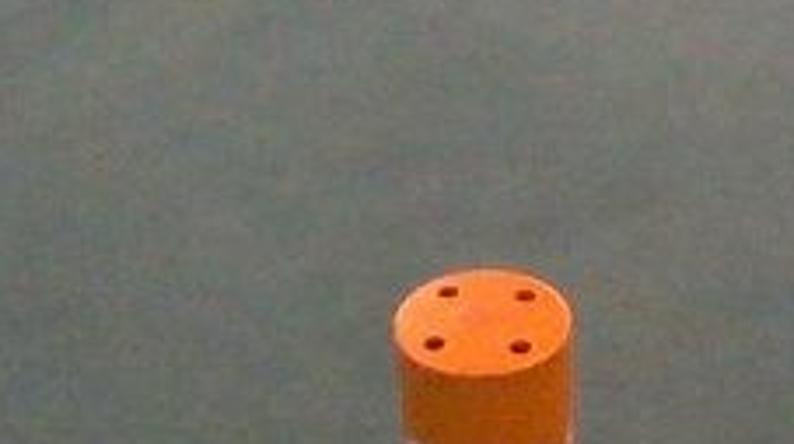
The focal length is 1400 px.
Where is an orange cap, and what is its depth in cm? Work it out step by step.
Position in the image: (480, 435)
Opposite edges: (403, 435), (575, 435)
Size in the image = 575 - 403 = 172 px
Actual size ≈ 4.3 cm
Distance = focal length · actual size / size in the image = 1400 · 4.3 / 172 = 35.0 cm
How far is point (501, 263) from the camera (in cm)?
52.1
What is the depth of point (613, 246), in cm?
53.3
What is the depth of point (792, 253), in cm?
53.3
